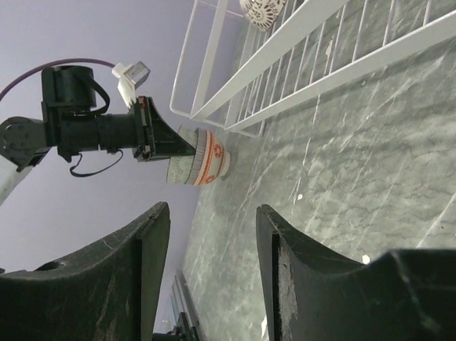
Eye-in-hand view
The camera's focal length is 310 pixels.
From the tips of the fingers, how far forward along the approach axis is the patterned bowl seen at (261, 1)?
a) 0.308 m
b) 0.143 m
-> a)
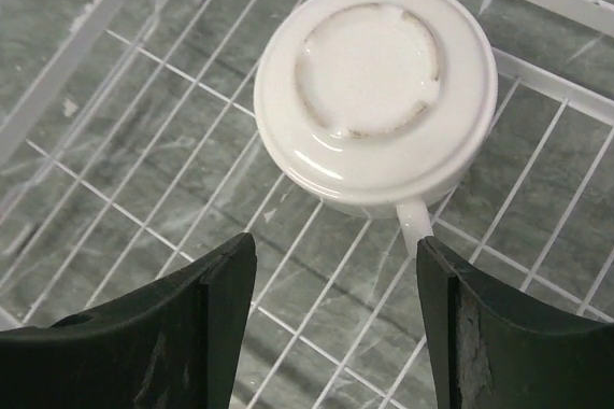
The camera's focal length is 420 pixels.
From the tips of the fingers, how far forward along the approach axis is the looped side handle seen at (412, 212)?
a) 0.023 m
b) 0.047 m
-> a)
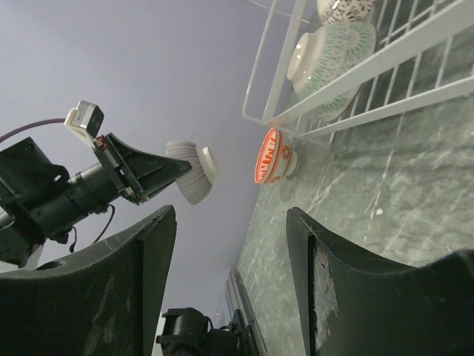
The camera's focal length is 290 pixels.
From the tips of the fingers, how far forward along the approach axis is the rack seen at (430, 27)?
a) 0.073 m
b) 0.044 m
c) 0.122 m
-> b)
